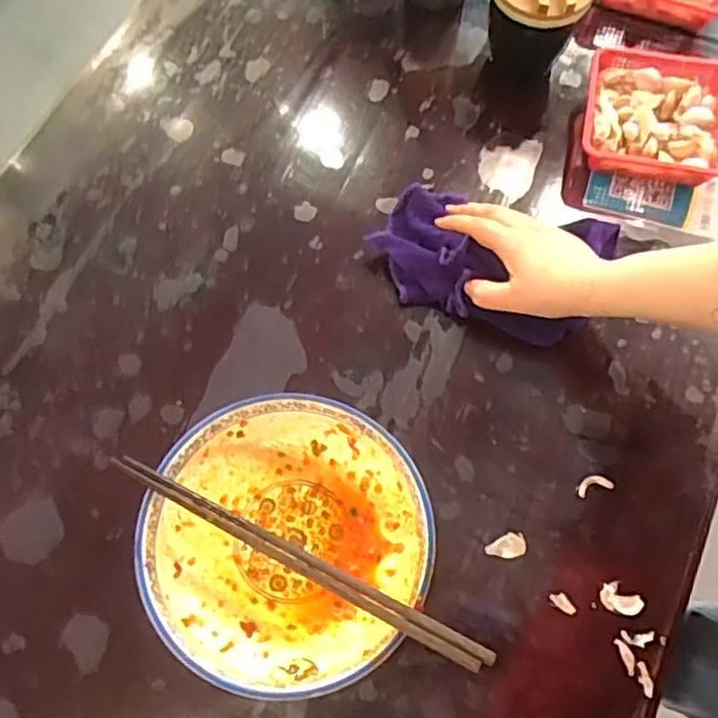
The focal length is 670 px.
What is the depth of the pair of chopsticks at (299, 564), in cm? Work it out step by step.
Opposite edges: (121, 465), (489, 667)
Actual size ≈ 27.5 cm
Size in pixels = √((489 − 121)² + (667 − 465)²) = 420 px
Distance from the camera = focal length × actual size / size in pixels = 670 × 27.5 / 420 = 43.9 cm
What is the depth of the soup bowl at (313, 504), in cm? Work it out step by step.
Opposite edges: (284, 392), (284, 700)
Actual size ≈ 21.9 cm
Size in pixels = 700 − 392 = 308 px
Distance from the camera = focal length × actual size / size in pixels = 670 × 21.9 / 308 = 47.6 cm
